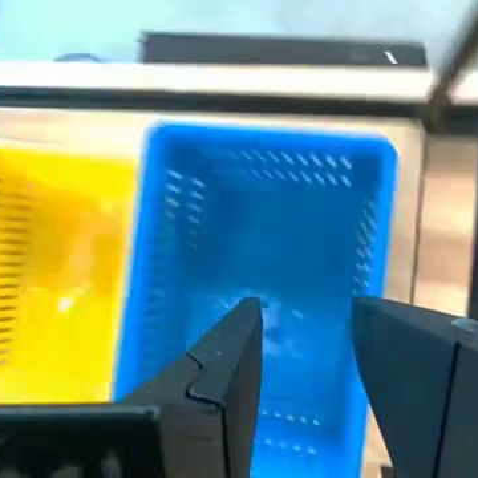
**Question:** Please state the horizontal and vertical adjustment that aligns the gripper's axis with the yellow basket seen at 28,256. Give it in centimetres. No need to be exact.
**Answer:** left 17 / down 6

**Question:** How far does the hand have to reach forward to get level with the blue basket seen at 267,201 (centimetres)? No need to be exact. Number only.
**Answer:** 17

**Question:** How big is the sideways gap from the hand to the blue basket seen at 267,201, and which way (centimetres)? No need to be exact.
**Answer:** left 1

